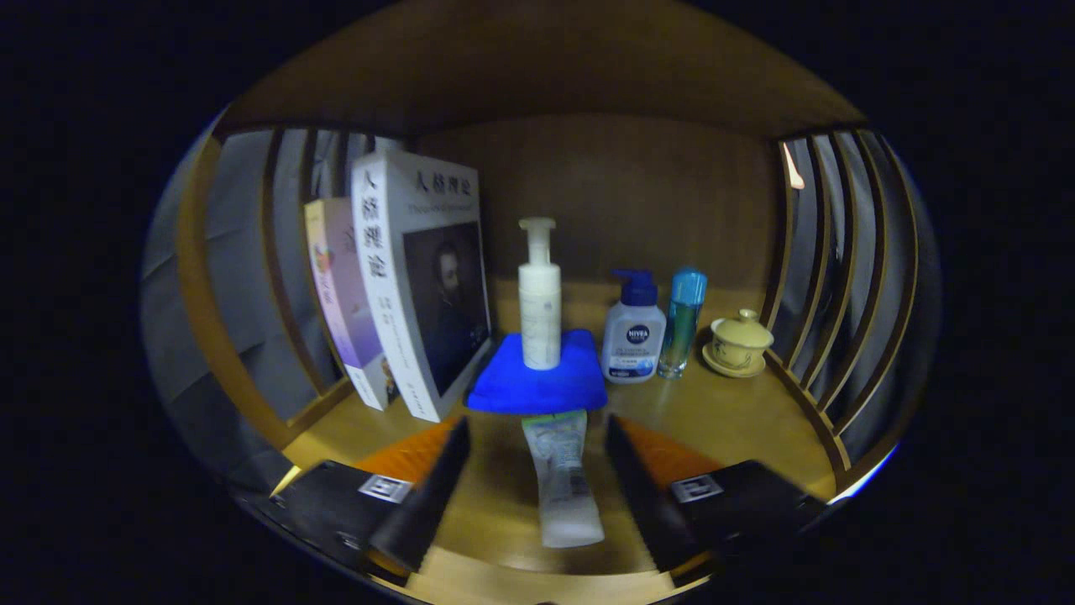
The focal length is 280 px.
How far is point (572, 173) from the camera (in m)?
0.29
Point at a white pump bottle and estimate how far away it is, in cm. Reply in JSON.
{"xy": [539, 274], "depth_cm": 25.7}
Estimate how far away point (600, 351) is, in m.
0.35
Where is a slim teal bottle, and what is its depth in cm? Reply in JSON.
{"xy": [689, 282], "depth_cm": 23.4}
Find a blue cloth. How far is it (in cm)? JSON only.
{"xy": [516, 389], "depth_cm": 25.1}
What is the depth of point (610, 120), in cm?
25.3
